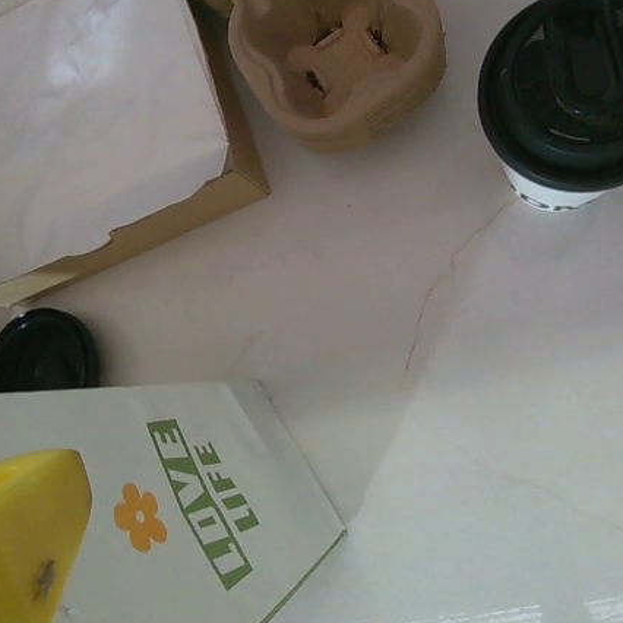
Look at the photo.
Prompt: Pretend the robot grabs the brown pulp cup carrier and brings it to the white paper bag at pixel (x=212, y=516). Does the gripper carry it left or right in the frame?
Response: Left.

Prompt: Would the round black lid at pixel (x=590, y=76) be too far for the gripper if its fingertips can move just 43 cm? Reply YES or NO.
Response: NO.

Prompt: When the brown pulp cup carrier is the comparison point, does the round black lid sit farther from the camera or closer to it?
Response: Closer.

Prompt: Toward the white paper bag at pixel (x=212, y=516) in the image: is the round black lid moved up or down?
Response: Down.

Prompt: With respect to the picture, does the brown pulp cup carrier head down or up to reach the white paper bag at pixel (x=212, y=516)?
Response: Down.

